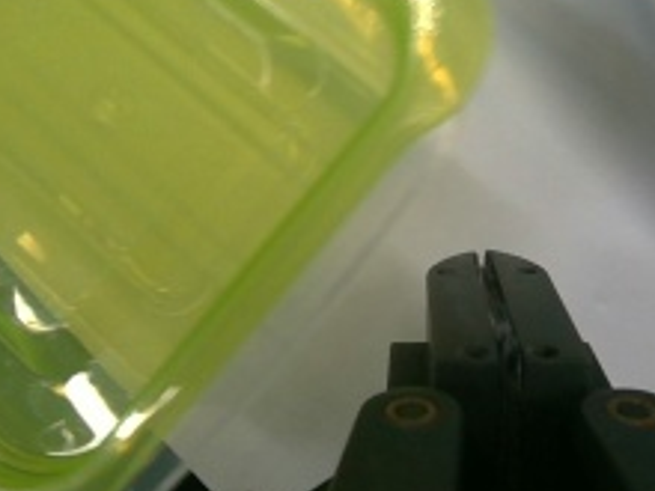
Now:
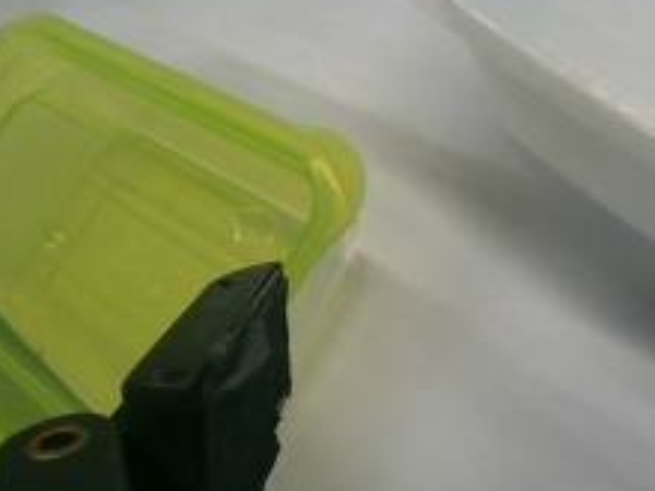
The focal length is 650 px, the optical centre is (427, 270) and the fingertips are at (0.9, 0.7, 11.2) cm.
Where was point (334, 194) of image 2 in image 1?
[433, 62]
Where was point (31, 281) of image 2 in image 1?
out of view
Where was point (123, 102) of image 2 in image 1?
out of view
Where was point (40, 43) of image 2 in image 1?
out of view
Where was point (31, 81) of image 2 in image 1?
out of view
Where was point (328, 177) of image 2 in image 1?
[429, 31]
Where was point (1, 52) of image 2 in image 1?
out of view
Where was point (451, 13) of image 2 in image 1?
out of view
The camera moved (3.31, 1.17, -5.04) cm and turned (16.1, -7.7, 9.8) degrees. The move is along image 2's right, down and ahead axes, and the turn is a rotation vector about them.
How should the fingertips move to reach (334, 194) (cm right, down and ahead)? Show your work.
Same point in image 1: (433, 62)
Lens distortion: small
With the camera's turn undone = (433, 62) rotated by (-16.1, 7.7, -9.8) degrees = (500, 245)
Disparity in x = 500 - 334 = 166 px
Pixels from centre = 500 - 427 = 73 px
Depth = (focal length * move right - pixels from centre * move ahead) / disparity = (650 * 3.31 - 73 * (-5.04)) / 166 = (2151.5 - (-367.92)) / 166 = 2519.42 / 166 = 15.2 cm
Right of the camera = (x - centre x) * depth / focal length = (334 - 427) * 15.2 / 650 = -2.2 cm
Down from the camera = (y - centre y) * depth / focal length = (194 - 270) * 15.2 / 650 = -1.8 cm
From the fingertips = (right, down, depth) - fingertips = (-2.2, -1.8, 15.2) - (0.9, 0.7, 11.2) = (-3.1, -2.5, 4.0) cm
Between the fingers? no
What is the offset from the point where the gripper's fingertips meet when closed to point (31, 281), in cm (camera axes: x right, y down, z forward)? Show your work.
Same point in image 1: out of view, so can't triangulate
Estimated depth ≈ 23.0 cm
Right of the camera ≈ -14.2 cm
Down from the camera ≈ 0.4 cm
From the fingertips = (right, down, depth) - fingertips = (-14.2, 0.4, 23.0) - (0.9, 0.7, 11.2) = (-15.1, -0.3, 11.8) cm
Between the fingers? no
